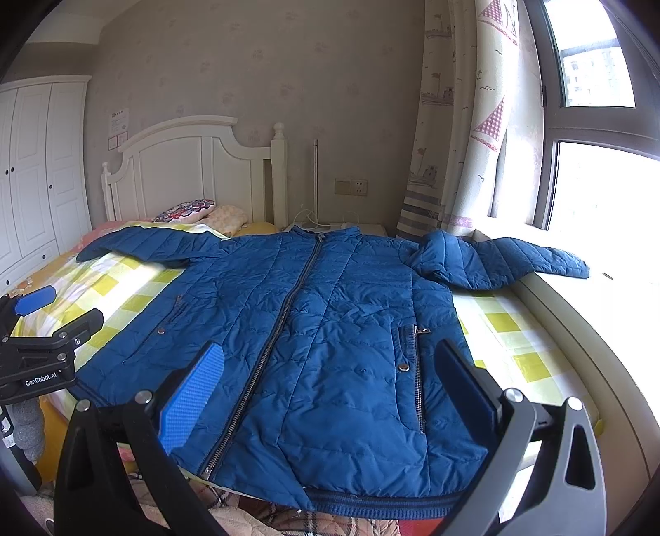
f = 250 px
farther item, the point at (x=355, y=481) vs the point at (x=125, y=335): the point at (x=125, y=335)
depth at the point at (x=224, y=64): 40.5 in
the point at (x=268, y=290)/the point at (x=394, y=137) farther from lens: the point at (x=394, y=137)
the point at (x=375, y=253) distance to camera: 22.8 in
